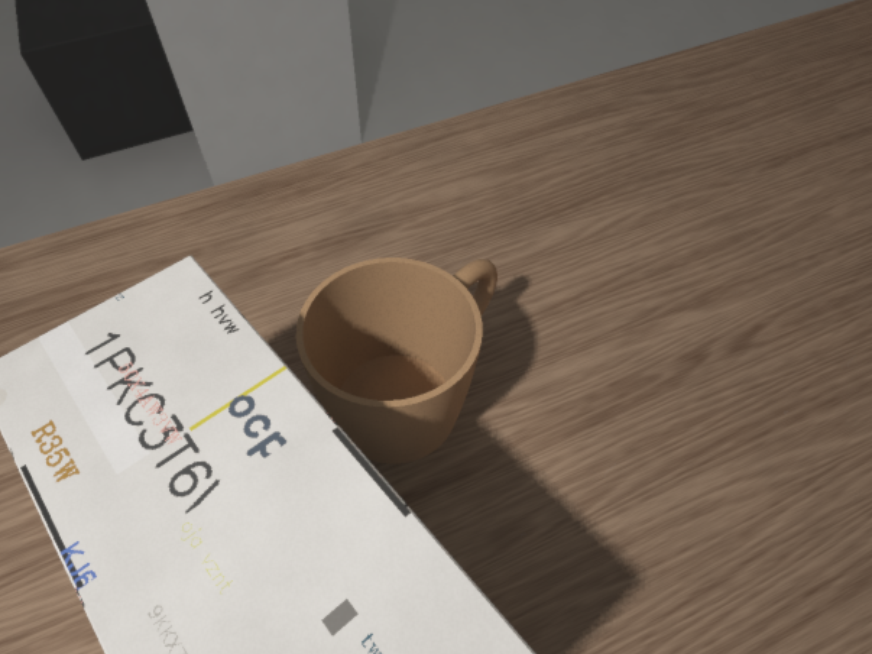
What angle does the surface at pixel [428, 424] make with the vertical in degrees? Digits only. 5
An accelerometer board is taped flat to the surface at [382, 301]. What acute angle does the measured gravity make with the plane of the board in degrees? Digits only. 5
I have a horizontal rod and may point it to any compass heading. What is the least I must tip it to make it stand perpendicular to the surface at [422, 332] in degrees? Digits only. 7
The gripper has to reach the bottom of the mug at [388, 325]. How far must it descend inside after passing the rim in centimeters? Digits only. 7.0
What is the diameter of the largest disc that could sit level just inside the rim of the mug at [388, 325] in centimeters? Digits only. 7.7
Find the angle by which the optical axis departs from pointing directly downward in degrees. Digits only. 37
